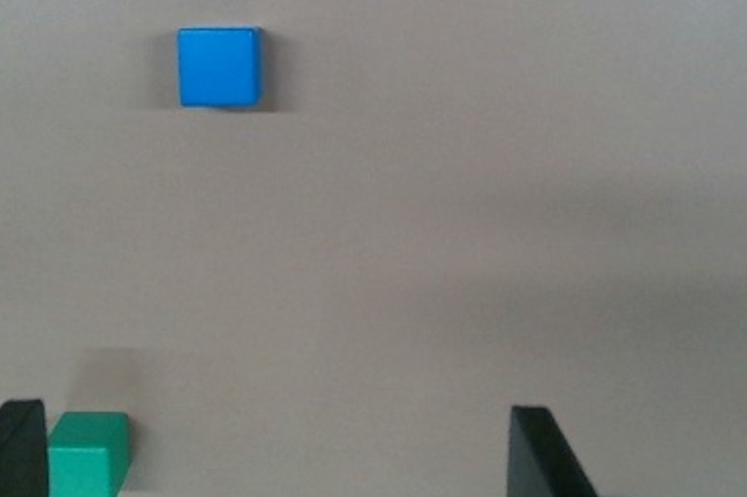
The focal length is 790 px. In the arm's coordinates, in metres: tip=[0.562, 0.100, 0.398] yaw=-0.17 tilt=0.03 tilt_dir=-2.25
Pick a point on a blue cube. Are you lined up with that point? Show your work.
Blue cube: pixel (218, 67)
Going straight down, the gripper lands at: (324, 144)
Offset right in the picture ≈ -0.067 m
Offset up in the picture ≈ 0.059 m
Picture right, in the arm's axes = (cos(yaw), sin(yaw)) = (cos(-0.17), sin(-0.17)) = (0.986, -0.169)
Picture up, in the arm's axes = (-sin(yaw), cos(yaw)) = (0.169, 0.986)
Move = offset right × picture right + offset up × picture up = -0.067 × (0.986, -0.169) + 0.059 × (0.169, 0.986) = (-0.056, 0.069) m
Target = tip + move = (0.562, 0.100) + (-0.056, 0.069) = (0.506, 0.169) m
Distance to move = √((-0.056)² + 0.069²) = 0.089 m
Lined up (within 0.02 m)? 0.089 ≥ 0.02, so no
